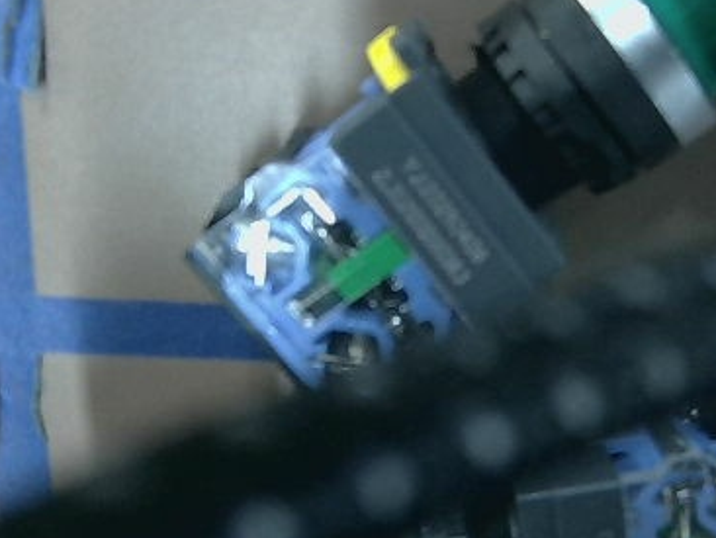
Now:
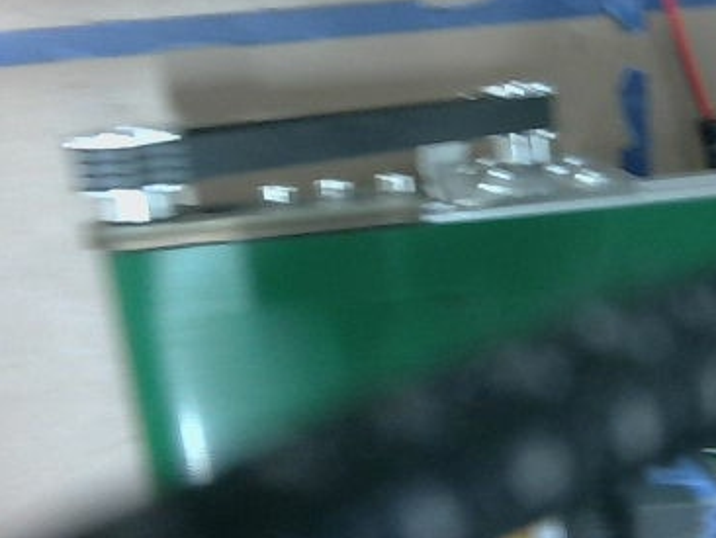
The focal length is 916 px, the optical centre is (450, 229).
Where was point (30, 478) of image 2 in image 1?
out of view
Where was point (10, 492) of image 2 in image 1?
out of view
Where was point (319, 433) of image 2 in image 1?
on the gripper
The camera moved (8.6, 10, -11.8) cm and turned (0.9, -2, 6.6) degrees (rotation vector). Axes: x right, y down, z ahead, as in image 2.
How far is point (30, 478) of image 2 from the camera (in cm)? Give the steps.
In image 1: out of view, so can't triangulate
Depth by eye ≈ 32.2 cm
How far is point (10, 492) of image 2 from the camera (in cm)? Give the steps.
In image 1: out of view, so can't triangulate
Depth by eye ≈ 32.3 cm
